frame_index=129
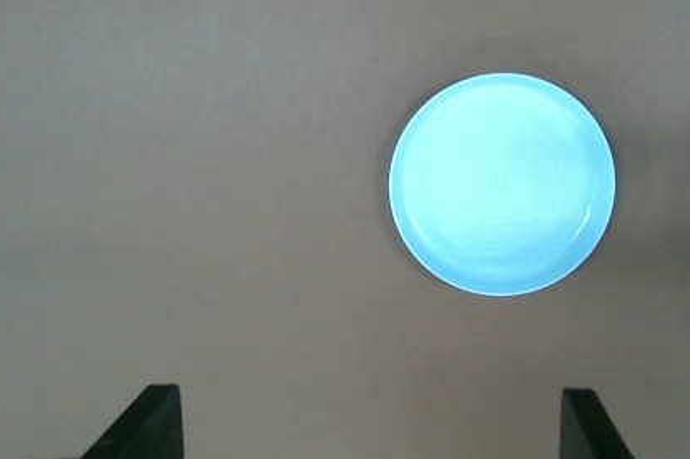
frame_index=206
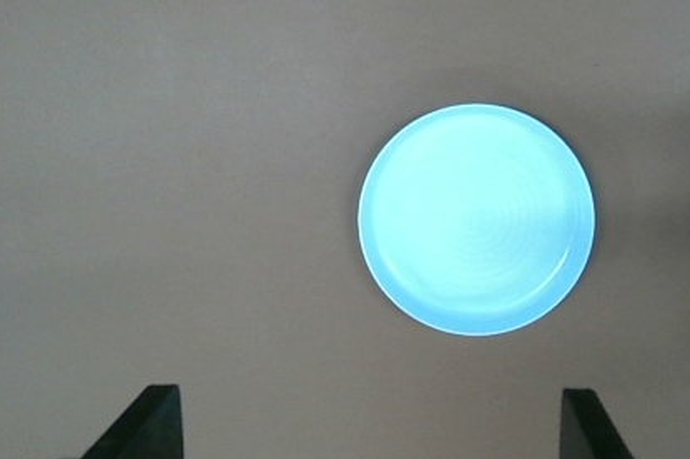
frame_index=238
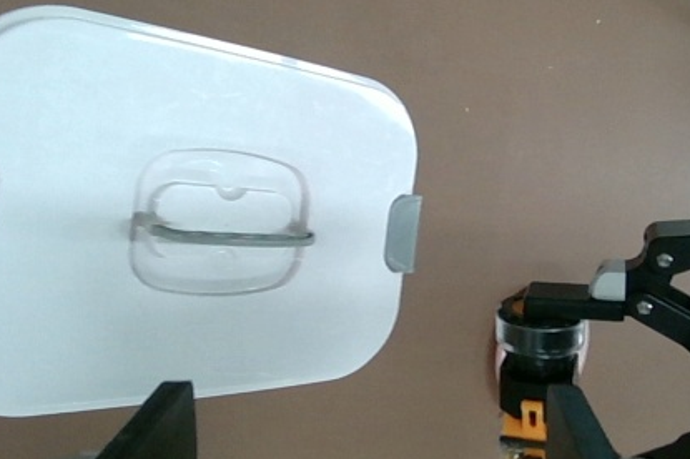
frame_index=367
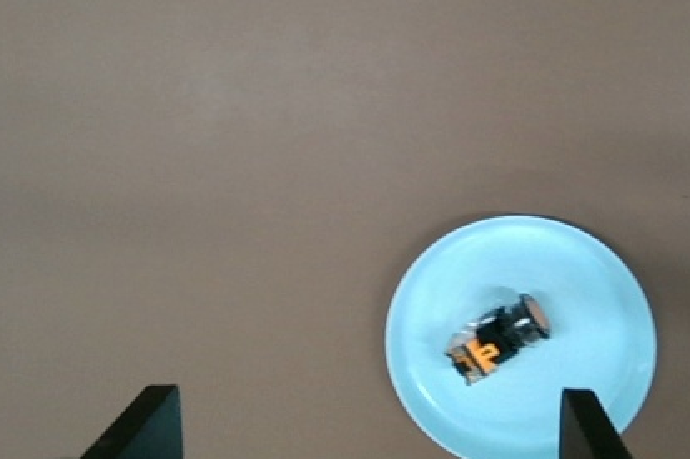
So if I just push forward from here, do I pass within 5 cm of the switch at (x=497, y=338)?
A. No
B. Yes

A

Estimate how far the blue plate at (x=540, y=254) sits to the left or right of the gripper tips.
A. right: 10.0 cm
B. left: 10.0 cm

A

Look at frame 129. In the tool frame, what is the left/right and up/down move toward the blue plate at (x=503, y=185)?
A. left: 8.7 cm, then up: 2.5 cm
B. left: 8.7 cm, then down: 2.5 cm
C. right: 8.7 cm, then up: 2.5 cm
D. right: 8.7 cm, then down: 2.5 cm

C

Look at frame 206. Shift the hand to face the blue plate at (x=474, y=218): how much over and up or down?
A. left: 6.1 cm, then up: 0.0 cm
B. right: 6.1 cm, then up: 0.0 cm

B

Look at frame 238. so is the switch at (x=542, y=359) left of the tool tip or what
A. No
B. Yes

A

